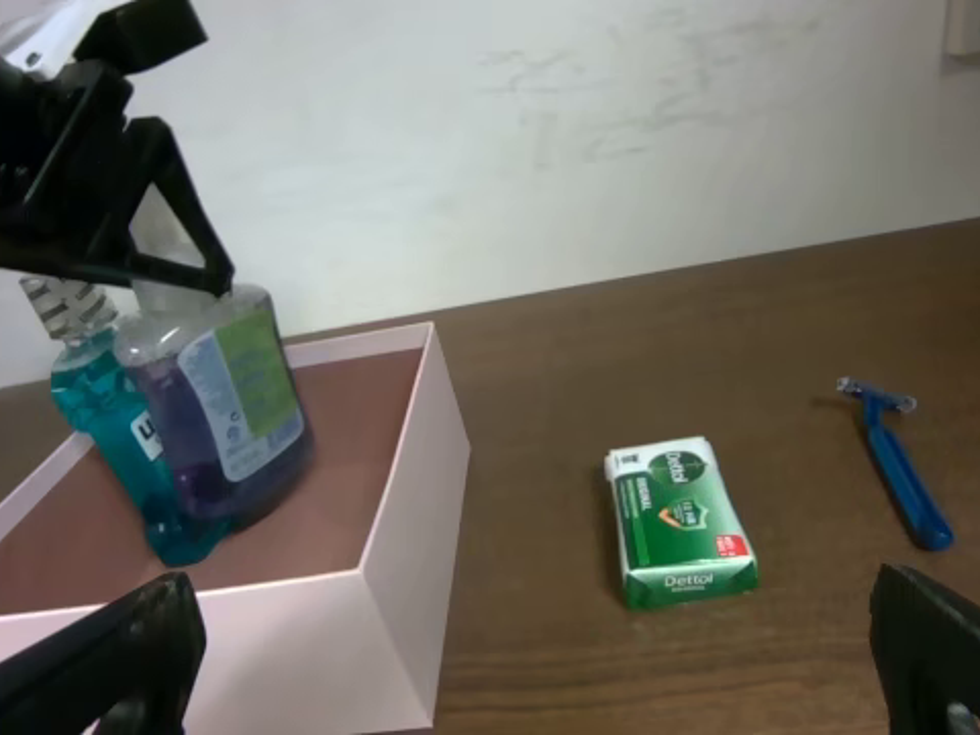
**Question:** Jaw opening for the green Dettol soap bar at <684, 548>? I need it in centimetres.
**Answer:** I'd estimate 5.3 centimetres.

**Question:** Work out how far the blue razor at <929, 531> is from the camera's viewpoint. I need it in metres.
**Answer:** I'd estimate 0.294 metres.

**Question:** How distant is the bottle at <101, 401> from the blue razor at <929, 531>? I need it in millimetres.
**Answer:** I'd say 396 millimetres.

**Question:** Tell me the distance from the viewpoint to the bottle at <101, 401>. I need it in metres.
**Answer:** Close to 0.326 metres.

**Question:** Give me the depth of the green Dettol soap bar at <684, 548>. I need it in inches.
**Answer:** About 11.4 inches from the camera.

